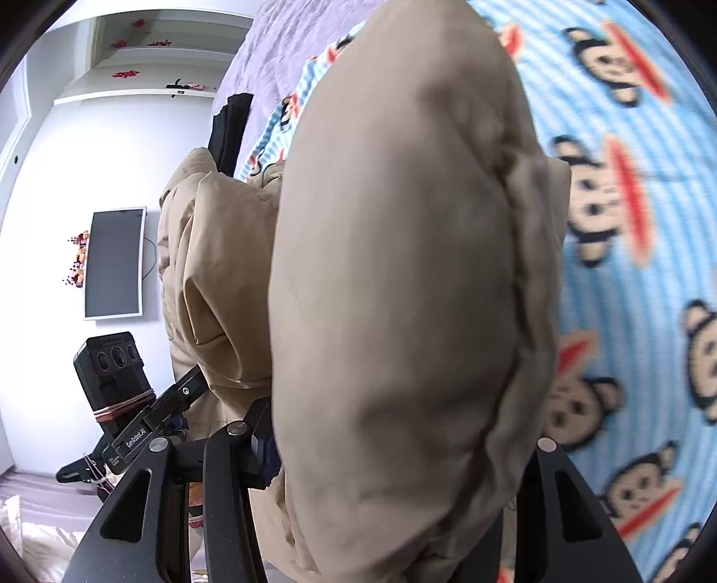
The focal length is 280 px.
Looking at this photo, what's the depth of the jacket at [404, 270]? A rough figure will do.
0.05 meters

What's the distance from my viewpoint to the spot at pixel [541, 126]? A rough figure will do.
0.10 meters

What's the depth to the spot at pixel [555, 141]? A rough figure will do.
0.09 meters

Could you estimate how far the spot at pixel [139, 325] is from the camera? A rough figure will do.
1.38 meters

